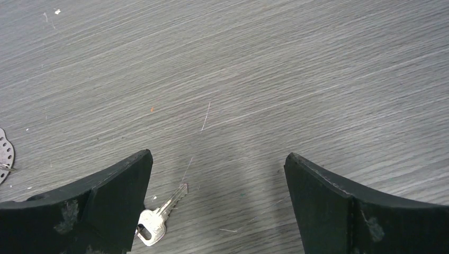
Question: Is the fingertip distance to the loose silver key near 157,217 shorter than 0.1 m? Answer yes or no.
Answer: Yes

